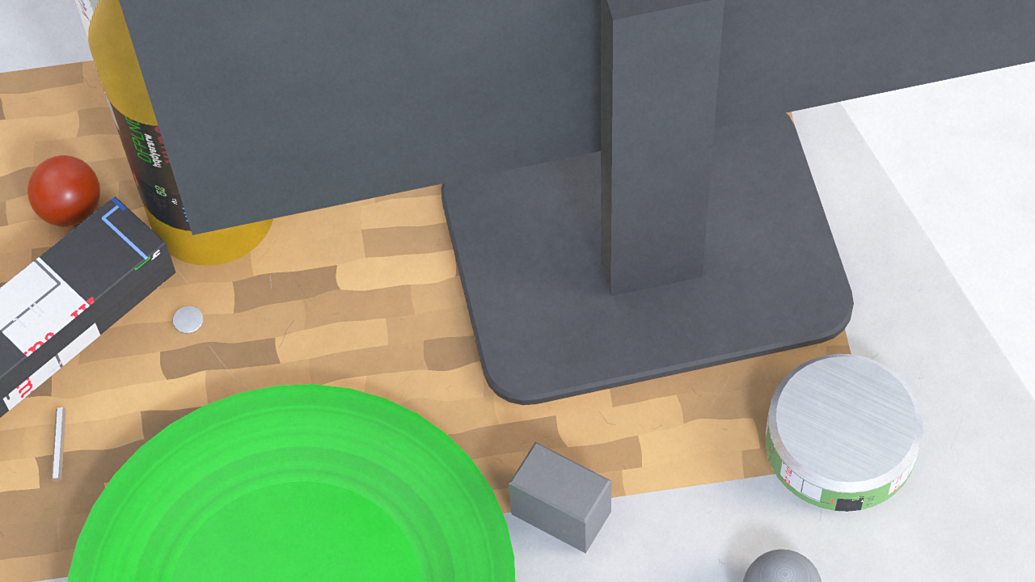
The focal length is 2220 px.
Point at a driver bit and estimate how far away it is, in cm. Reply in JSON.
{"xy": [58, 444], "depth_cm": 126.2}
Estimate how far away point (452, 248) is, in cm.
132.3
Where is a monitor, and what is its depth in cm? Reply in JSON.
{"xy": [549, 94], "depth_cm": 114.7}
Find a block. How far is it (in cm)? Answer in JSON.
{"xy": [560, 497], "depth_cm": 119.3}
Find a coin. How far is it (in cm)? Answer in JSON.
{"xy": [187, 319], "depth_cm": 130.3}
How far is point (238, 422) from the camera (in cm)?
125.1
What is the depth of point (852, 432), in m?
1.217
